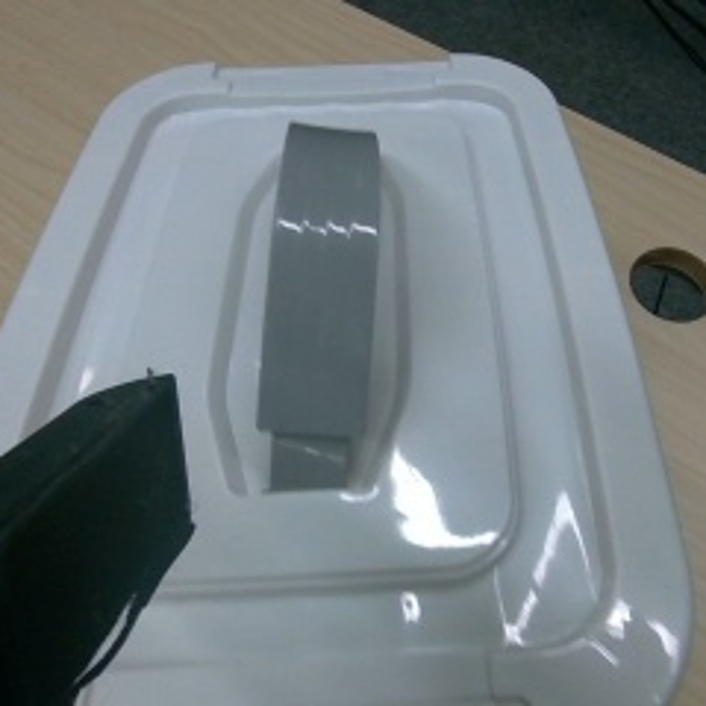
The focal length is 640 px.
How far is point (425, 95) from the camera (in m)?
0.25
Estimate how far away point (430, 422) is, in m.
0.19
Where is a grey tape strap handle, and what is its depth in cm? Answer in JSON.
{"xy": [327, 210], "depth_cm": 15.9}
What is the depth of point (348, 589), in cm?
16.7
